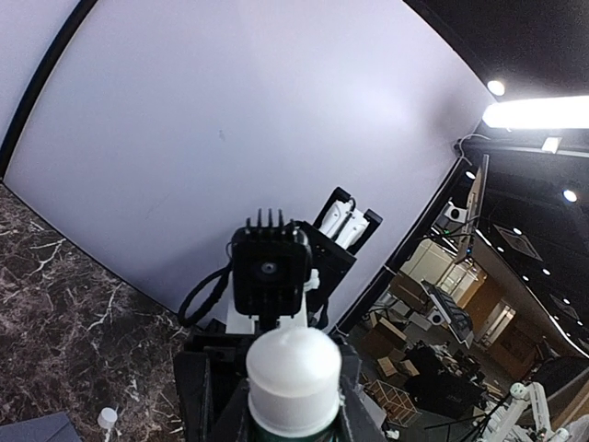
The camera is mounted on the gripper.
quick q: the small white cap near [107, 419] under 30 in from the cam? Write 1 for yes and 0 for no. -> 1
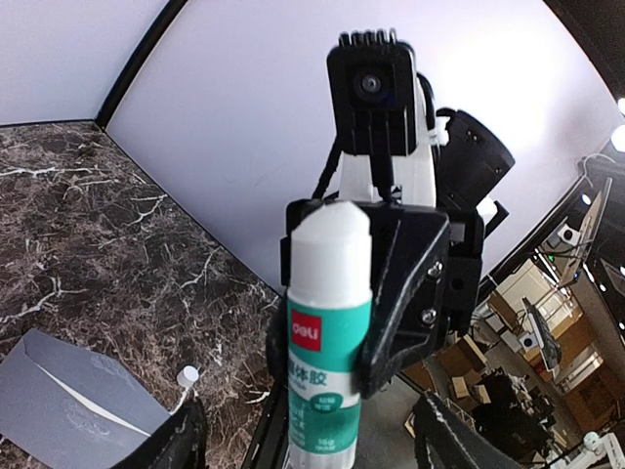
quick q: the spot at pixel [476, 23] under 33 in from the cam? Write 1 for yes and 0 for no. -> 1
